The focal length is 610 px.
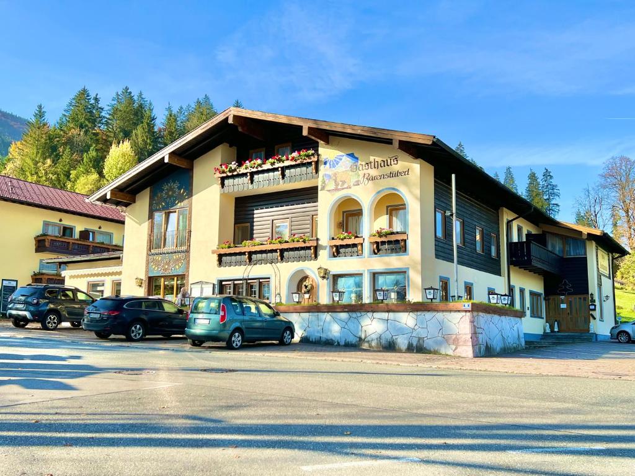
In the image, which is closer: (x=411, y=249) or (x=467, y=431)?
(x=467, y=431)

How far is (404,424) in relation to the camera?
7.20 meters

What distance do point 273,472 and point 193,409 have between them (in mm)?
2881

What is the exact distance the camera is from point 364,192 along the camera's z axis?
23766 mm

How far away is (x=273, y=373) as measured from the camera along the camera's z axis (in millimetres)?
11797

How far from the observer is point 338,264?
24031mm

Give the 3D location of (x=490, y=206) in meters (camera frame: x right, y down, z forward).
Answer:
(8.58, -1.56, 30.12)

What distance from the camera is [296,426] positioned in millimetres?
6859

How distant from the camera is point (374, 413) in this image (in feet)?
25.7

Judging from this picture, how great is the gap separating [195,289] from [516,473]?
77.4 feet

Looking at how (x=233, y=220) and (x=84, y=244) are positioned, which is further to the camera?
(x=84, y=244)

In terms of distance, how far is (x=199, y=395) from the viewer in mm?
8789

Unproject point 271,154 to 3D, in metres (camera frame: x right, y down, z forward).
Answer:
(-2.07, -3.80, 27.58)

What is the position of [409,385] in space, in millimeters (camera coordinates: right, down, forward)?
(1612, 2589, 10609)

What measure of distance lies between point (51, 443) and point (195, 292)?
71.5ft

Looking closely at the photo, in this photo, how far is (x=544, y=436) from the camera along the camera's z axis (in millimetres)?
6785

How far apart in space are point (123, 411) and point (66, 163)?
7744 cm

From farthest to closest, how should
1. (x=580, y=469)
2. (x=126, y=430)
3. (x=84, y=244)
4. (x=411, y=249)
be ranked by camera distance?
1. (x=84, y=244)
2. (x=411, y=249)
3. (x=126, y=430)
4. (x=580, y=469)

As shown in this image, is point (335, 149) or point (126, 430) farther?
point (335, 149)

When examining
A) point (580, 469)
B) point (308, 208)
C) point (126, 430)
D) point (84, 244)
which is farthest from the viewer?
point (84, 244)

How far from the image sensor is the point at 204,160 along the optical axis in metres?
28.9

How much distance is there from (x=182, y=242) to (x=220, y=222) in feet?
7.94

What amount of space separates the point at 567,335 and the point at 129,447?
106 ft
